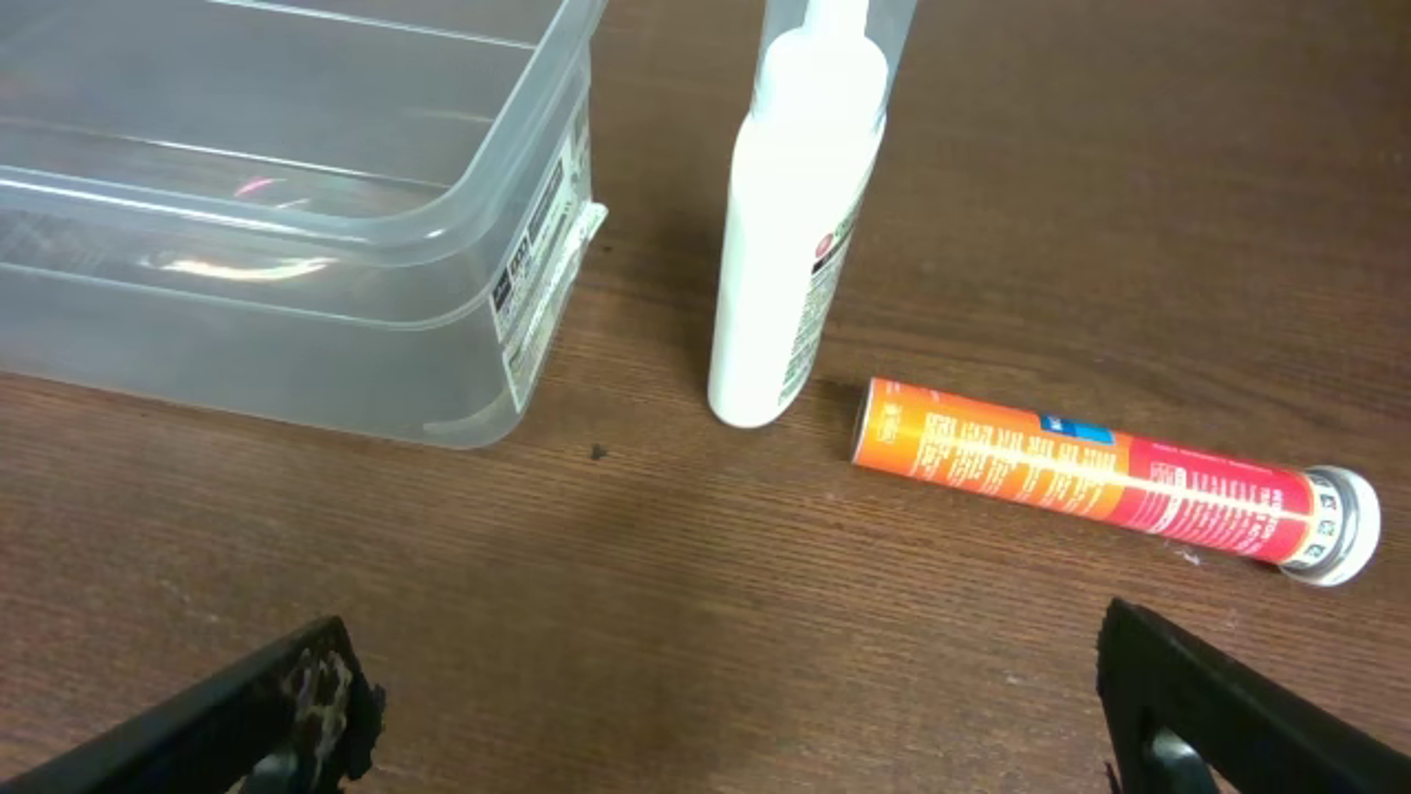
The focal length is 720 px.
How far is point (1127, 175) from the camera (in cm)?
31.8
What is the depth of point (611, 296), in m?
0.26
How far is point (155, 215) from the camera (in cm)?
13.8
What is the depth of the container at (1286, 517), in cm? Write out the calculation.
Real size ~ 13.8 cm
Edges: (859, 436), (1378, 536)
Apparent size = sqrt((1378 - 859)**2 + (536 - 436)**2) = 529 px
Depth = focal length * real size / apparent size = 720 * 13.8 / 529 = 18.8 cm
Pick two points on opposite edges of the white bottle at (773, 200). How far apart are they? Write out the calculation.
Real size ~ 2.9 cm
Edges: (730, 189), (852, 220)
Apparent size = sqrt((852 - 730)**2 + (220 - 189)**2) = 126 px
